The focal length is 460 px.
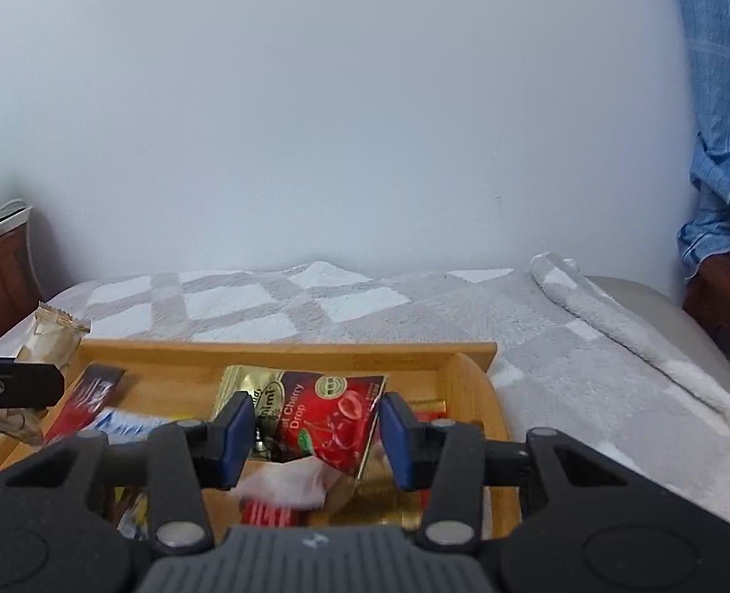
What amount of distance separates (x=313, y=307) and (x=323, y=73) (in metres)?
0.266

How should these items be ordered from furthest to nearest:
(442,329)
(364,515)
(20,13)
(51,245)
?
(51,245) > (20,13) > (442,329) > (364,515)

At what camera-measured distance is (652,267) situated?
0.534 m

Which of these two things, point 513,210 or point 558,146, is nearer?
point 558,146

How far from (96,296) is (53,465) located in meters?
0.563

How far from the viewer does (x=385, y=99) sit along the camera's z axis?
489 millimetres

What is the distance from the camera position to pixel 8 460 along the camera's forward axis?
24.3 centimetres

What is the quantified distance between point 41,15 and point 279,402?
0.690 metres

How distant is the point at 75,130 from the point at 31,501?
666 millimetres

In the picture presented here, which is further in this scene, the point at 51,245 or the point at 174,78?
the point at 51,245

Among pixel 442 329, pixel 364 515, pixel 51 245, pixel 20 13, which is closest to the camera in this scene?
pixel 364 515

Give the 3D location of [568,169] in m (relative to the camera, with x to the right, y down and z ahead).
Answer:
(0.245, -0.147, 0.497)

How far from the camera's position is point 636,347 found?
33.8 centimetres

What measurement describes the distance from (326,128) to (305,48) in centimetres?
9.9

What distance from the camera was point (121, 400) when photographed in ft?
1.008

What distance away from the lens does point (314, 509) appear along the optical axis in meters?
0.203

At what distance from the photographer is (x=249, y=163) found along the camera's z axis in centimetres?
54.3

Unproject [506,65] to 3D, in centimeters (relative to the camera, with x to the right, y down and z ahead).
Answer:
(16.3, -25.3, 45.1)

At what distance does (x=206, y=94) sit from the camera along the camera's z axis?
19.88 inches

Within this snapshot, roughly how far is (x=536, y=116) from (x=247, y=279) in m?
0.398

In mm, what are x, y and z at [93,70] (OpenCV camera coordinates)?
(-362, -311, 494)

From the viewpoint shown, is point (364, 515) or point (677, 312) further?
point (677, 312)

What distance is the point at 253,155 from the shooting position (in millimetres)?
537
